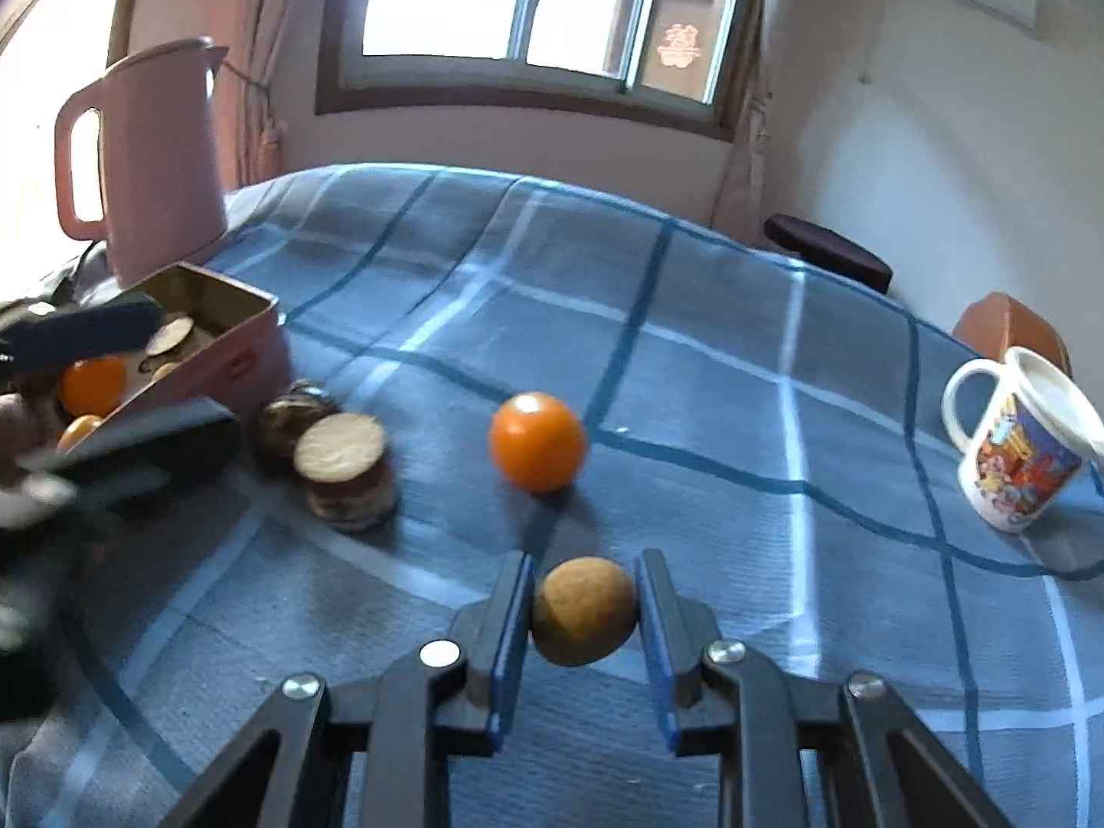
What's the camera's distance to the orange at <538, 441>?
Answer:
6.6 inches.
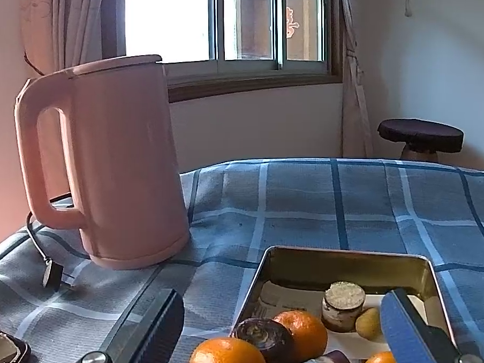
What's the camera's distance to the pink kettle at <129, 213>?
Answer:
12.8 inches.
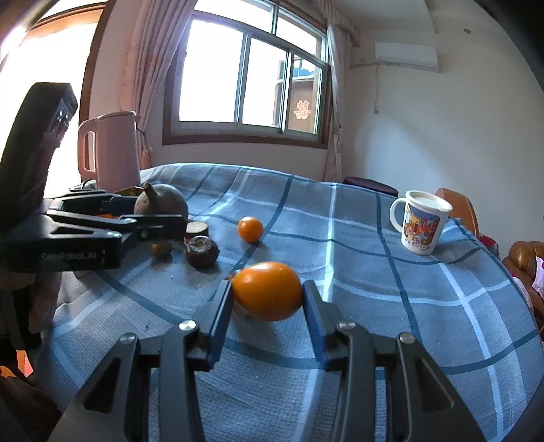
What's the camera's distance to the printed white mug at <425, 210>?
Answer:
10.4 inches.
